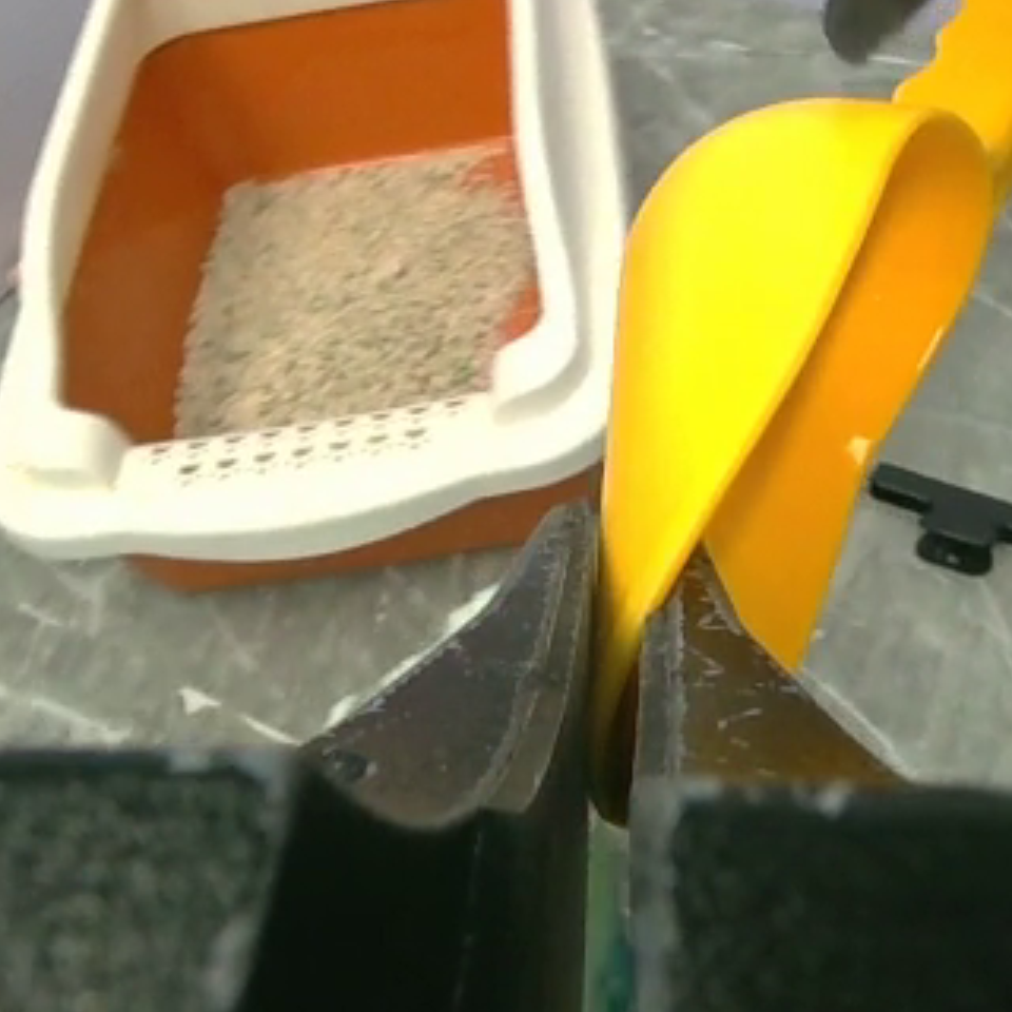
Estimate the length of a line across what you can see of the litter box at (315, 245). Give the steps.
Actual size ≈ 27.1 cm
Endpoints: (21, 286), (625, 203)
Size in pixels = √((625 - 21)² + (286 - 203)²) = 610 px
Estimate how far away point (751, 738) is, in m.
0.082
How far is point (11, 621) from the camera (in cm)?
60.9
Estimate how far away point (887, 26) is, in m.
0.289
